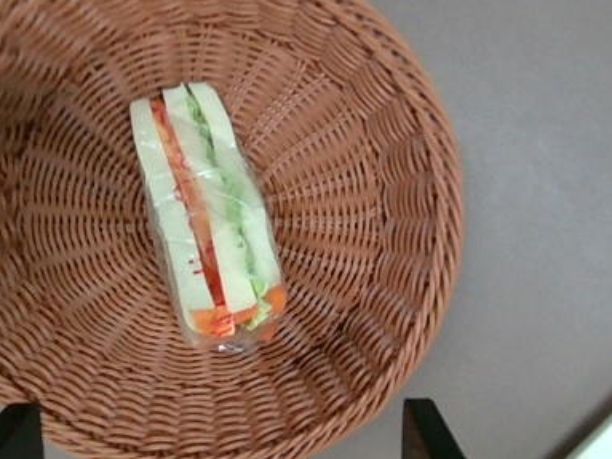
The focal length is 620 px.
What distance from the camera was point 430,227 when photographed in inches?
13.07

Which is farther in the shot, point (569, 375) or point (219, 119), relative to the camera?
point (569, 375)

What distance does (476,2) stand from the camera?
0.35 meters

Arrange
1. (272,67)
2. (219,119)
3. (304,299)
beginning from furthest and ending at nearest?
(304,299) > (272,67) > (219,119)

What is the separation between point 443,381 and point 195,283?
211mm

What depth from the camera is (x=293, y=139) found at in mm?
356

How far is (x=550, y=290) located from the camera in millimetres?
389

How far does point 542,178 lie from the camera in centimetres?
37.4

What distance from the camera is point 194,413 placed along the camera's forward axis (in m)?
0.38

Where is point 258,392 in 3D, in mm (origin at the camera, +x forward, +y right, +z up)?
(380, -29, -99)

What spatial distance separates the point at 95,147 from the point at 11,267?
8.7cm

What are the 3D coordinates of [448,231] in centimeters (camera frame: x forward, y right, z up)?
(32.7, 7.5, -0.1)

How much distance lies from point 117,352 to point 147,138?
0.14m

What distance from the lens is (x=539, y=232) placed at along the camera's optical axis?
1.251ft

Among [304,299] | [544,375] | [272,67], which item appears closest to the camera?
[272,67]

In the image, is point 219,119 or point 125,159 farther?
point 125,159

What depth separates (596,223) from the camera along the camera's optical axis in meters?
0.38

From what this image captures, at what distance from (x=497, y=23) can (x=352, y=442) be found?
0.28 meters

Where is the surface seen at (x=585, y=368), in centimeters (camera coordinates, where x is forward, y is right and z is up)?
(40.0, 17.8, -8.9)

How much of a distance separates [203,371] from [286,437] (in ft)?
0.22

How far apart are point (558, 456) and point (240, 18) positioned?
1.122 ft

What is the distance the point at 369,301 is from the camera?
1.219 ft

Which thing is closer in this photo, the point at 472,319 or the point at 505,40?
the point at 505,40
